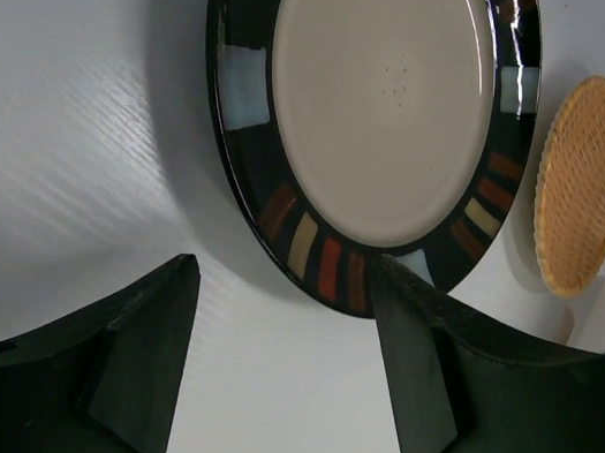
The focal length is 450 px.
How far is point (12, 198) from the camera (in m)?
0.131
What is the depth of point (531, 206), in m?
0.345
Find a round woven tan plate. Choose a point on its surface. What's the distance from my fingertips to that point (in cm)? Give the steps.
Where the fingertips would meet: pixel (282, 263), depth ~ 14.9 cm
Round woven tan plate: pixel (582, 202), depth ~ 38.8 cm
Ahead = object depth - fingertip depth = 38.8 - 14.9 = 23.9 cm
Right of the fingertips ~ 25.1 cm
Down from the fingertips ~ -2.6 cm
Distance = sqrt(ahead**2 + right**2 + down**2) = sqrt(23.9**2 + 25.1**2 + (-2.6)**2) = 34.8 cm
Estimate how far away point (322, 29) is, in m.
0.181
